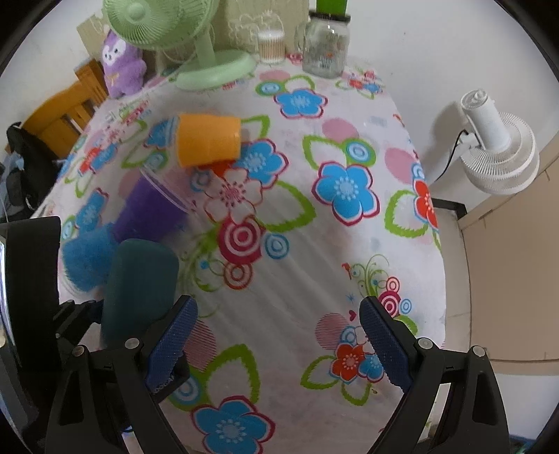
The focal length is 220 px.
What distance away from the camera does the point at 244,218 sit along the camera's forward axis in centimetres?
22.6

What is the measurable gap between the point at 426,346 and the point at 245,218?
199 millimetres

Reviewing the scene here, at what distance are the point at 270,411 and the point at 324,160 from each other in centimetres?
28.9

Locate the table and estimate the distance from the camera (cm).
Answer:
(314, 244), 21.5 cm

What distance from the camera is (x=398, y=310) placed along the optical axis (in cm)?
19.0

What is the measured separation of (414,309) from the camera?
0.620ft

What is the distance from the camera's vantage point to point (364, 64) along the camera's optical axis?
355mm

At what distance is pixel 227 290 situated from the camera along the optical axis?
0.664 ft

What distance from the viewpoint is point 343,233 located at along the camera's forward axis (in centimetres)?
21.8

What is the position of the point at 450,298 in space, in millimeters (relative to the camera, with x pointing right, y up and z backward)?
(945, -328, -866)

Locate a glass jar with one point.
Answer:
[324,45]

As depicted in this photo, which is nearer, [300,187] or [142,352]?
[142,352]

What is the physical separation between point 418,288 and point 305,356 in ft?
0.462

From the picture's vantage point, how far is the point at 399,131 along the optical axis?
272 millimetres

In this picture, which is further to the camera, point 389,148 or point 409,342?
point 389,148

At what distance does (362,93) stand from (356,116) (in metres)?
0.086

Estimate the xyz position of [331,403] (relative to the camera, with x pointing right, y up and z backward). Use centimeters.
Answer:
(5.3, -16.3, -16.2)

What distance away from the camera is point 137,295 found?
0.131 meters

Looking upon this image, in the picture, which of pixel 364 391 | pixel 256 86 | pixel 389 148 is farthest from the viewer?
pixel 256 86

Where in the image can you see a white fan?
(495, 147)

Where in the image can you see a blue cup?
[85, 258]

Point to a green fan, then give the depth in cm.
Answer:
[206, 66], 31.6 cm

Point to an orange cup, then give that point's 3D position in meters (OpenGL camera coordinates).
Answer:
(207, 143), at (-0.076, 0.103, -0.207)
